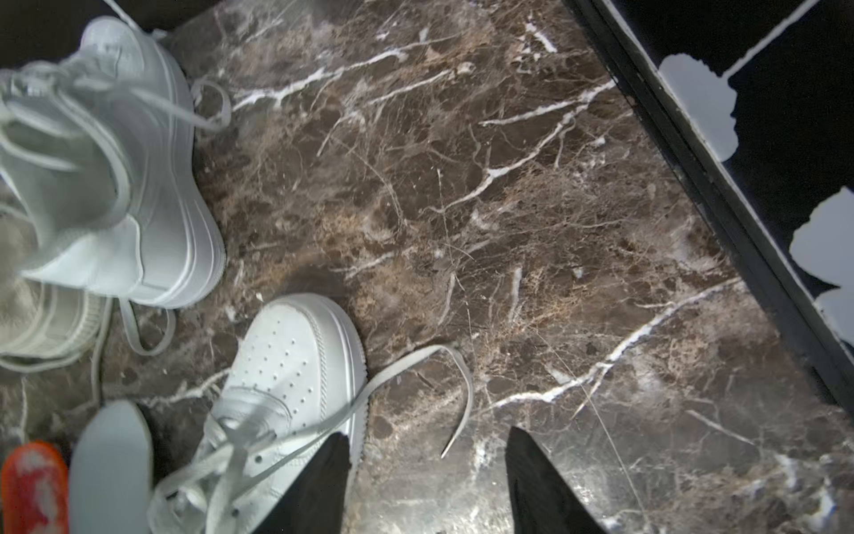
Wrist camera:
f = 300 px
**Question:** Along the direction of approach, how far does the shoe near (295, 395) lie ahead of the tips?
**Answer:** approximately 3.2 in

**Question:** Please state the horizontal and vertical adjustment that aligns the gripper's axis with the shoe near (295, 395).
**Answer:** 3.4 in to the left / 2.6 in down

